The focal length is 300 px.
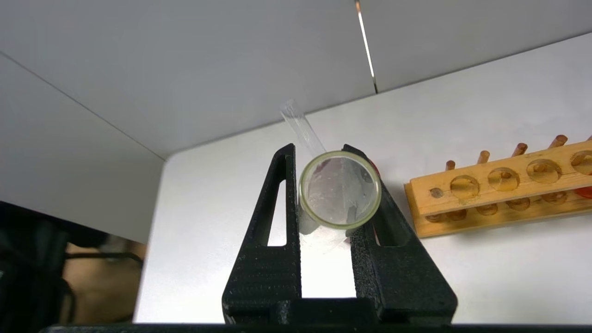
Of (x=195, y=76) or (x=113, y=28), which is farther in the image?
(x=195, y=76)

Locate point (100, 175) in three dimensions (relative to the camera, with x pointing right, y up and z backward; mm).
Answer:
(-403, -24, -621)

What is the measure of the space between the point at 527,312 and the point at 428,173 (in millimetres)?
162

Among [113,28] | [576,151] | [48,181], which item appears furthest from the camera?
[48,181]

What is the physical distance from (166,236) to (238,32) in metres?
0.328

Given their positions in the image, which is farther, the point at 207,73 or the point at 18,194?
the point at 18,194

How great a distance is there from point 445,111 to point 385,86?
91mm

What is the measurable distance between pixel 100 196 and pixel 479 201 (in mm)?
767

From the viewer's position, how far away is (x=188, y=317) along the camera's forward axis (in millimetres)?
396

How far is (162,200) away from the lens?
1.698 ft

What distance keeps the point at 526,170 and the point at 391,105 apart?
21.2cm

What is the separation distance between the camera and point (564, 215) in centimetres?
29.1

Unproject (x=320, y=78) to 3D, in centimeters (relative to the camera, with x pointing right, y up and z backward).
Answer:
(3.8, 11.9, -41.7)

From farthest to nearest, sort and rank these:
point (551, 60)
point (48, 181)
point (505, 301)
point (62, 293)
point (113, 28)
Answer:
point (62, 293) → point (48, 181) → point (551, 60) → point (113, 28) → point (505, 301)

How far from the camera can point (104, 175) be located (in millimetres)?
622

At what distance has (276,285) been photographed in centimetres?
7.2

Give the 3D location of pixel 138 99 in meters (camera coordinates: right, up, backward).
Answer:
(-0.229, 0.096, -0.439)

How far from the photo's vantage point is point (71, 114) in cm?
46.0

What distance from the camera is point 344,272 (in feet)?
1.135

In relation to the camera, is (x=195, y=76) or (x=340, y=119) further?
(x=340, y=119)

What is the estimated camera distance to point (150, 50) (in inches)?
14.44

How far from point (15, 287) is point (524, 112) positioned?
4.268 ft

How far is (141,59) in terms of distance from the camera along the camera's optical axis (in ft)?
1.242
